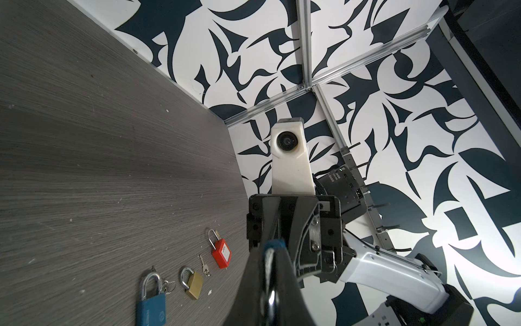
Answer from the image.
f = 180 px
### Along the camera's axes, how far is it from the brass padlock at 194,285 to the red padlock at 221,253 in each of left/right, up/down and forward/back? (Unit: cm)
Right 2.4 centimetres, up 0.7 centimetres, forward 9.4 centimetres.

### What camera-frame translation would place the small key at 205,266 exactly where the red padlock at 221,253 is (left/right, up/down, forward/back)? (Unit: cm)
Right 2.4 centimetres, up 0.7 centimetres, forward 3.8 centimetres.

